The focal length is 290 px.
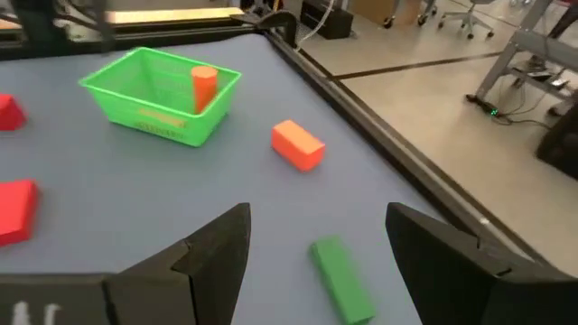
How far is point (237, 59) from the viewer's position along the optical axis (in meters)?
0.521

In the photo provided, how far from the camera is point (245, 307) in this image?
0.743 ft

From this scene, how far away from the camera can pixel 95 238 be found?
9.84 inches

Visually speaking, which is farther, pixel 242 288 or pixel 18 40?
pixel 18 40

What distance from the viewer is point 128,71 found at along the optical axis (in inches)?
14.79

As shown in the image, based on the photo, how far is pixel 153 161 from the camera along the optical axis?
12.70 inches

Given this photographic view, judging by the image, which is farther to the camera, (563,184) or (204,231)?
(563,184)

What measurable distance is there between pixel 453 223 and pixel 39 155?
1.480 feet

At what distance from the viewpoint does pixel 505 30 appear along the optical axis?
3841 millimetres

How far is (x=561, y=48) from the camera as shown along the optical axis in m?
1.869

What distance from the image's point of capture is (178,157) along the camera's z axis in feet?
1.085

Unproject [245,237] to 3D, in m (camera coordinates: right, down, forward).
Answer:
(-0.015, 0.024, 0.094)

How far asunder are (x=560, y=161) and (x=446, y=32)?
2284 millimetres

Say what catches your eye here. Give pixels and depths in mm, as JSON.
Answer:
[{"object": "salmon block", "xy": [298, 143], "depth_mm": 330}]

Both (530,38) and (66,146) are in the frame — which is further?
(530,38)

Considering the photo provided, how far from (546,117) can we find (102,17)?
9.601 ft

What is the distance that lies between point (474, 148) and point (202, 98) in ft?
6.455

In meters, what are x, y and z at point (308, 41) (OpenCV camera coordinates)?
(0.165, -1.158, 2.744)
